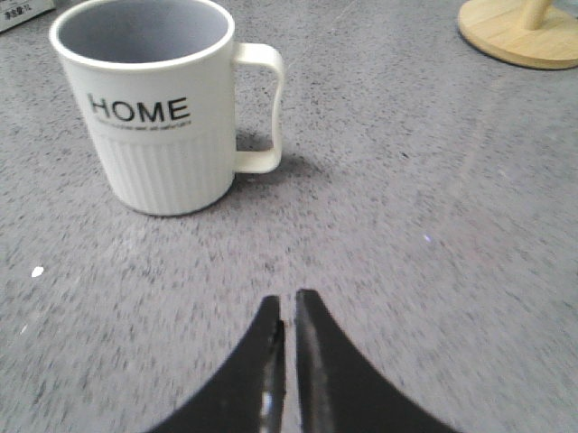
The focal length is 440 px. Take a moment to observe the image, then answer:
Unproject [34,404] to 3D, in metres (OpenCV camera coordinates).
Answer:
(-0.104, 0.079, 0.179)

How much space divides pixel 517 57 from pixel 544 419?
12.03 inches

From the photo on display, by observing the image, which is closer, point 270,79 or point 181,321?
point 181,321

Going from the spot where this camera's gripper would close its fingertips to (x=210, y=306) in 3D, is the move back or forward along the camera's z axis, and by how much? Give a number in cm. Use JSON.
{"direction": "forward", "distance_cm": 9.7}

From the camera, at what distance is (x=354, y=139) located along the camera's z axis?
0.312 m

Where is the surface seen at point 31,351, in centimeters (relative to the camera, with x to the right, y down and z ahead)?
(-11.4, 6.3, 19.5)

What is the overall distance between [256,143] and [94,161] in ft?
0.344

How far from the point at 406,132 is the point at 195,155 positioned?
0.168 metres

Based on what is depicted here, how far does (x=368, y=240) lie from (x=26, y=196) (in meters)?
0.200

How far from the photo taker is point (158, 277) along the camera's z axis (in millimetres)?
225

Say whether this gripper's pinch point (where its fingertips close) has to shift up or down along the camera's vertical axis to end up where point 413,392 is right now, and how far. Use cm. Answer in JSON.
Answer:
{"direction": "down", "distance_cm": 4.7}

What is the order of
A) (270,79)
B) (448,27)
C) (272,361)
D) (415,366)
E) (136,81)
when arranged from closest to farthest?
(272,361) → (136,81) → (415,366) → (270,79) → (448,27)

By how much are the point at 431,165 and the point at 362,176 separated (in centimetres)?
4.9

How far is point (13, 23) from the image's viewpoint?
0.401m

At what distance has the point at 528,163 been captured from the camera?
0.987 feet

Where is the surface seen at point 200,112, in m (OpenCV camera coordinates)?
(-0.041, -0.042, 0.197)

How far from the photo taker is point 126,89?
0.176 meters

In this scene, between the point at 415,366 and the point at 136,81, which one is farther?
the point at 415,366

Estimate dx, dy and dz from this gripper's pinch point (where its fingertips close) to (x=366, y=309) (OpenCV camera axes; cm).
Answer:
(3.5, 1.9, 10.0)

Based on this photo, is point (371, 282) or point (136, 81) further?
point (371, 282)

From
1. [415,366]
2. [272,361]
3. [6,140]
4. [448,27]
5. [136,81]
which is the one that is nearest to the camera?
[272,361]

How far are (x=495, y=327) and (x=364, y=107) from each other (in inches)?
7.44

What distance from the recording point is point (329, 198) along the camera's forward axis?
271mm

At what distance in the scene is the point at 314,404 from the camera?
0.240 feet

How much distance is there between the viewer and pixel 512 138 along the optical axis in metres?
0.320

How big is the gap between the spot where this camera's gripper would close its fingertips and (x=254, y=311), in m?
0.098

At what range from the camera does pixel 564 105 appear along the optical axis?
0.350 m
